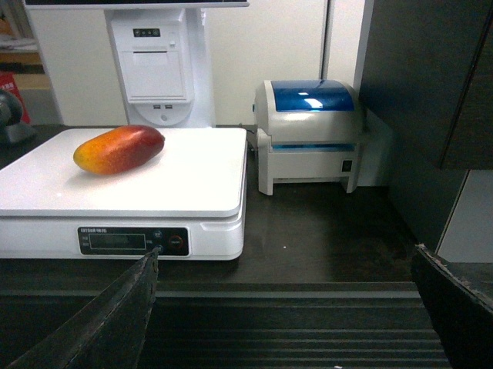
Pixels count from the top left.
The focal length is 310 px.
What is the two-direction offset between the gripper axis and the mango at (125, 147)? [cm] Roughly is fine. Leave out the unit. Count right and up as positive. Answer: -18, -8
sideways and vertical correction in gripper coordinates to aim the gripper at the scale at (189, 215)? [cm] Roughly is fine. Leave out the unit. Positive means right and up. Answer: -8, -13
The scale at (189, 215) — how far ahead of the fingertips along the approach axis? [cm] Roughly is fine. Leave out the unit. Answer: 22
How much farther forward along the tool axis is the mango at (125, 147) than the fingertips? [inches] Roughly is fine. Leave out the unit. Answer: 12
